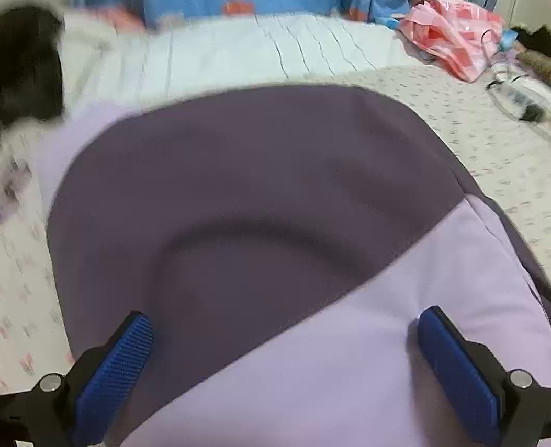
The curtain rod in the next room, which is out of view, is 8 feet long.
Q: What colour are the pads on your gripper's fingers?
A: The pads on my gripper's fingers are blue.
Q: What's the distance from my viewpoint to the white quilt at (230,51)? Use cm.
A: That's 64.9 cm.
Q: What's the straight distance from point (449,62) over to point (500,49)? Use cm.
A: roughly 32.0 cm
Q: Calculate the distance from the pink plastic bag at (456,26) to the white quilt at (230,51). Use cm.
A: The distance is about 68.2 cm.
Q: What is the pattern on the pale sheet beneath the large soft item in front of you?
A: Small scattered prints
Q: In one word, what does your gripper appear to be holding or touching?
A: Cushion
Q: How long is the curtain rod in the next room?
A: The curtain rod in the next room is 8 feet long.
Q: Estimate depth: the pink plastic bag at (456,26). Use cm.
A: It's about 72.5 cm away.
